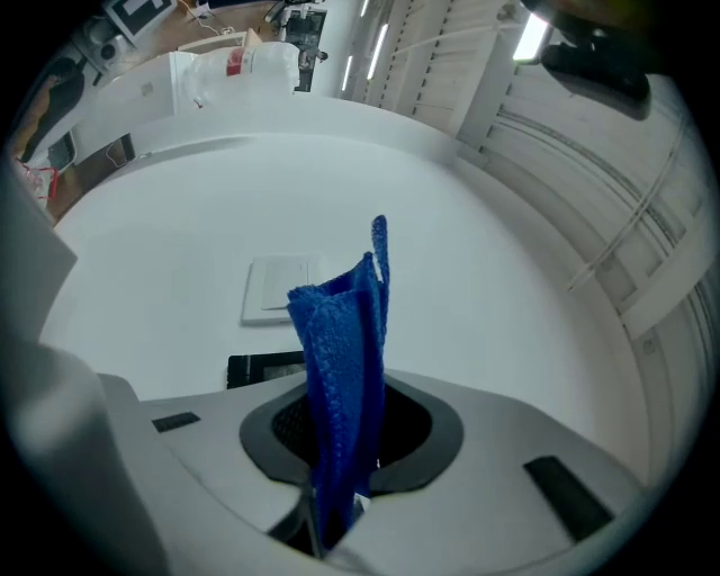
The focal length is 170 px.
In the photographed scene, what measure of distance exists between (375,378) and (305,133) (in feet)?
4.839

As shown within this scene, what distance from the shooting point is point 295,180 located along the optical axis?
1.227 ft

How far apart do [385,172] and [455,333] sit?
623 mm

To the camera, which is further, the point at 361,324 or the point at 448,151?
the point at 448,151

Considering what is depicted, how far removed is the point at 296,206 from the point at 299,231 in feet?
0.269

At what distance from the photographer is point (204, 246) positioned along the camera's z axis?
19.1 centimetres

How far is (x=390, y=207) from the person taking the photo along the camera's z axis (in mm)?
382

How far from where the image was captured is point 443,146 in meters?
1.276

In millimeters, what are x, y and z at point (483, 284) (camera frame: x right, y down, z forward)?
(238, -1, 287)

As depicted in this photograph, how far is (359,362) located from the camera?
7.4 cm

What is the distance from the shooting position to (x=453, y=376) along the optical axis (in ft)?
0.539

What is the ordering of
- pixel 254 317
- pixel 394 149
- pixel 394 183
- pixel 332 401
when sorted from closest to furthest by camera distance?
pixel 332 401
pixel 254 317
pixel 394 183
pixel 394 149

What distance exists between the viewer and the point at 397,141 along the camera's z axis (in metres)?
1.171

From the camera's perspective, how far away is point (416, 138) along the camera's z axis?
1.190 metres

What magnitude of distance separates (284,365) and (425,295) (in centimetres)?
19.3

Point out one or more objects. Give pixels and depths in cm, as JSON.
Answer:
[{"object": "cloth", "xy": [343, 361], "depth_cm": 7.0}, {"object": "panel", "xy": [263, 300], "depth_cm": 16.0}]

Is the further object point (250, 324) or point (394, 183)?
point (394, 183)

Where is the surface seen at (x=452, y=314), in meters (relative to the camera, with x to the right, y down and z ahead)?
(0.130, 0.042, 0.219)
